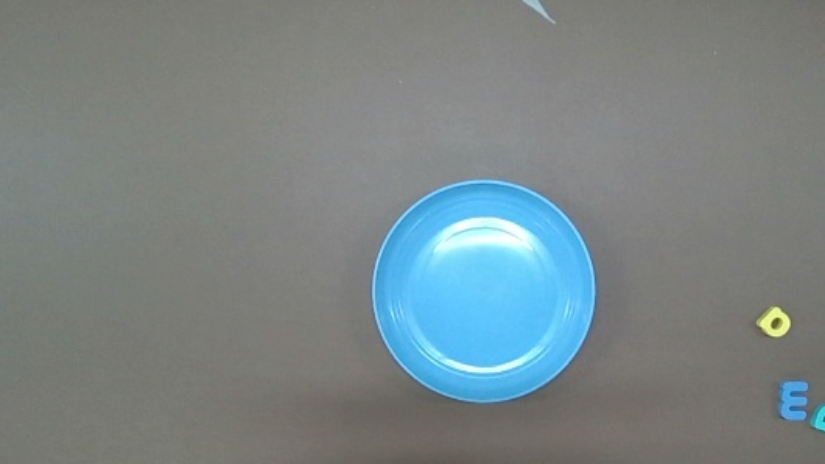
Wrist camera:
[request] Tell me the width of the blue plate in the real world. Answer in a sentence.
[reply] It measures about 19.7 centimeters.
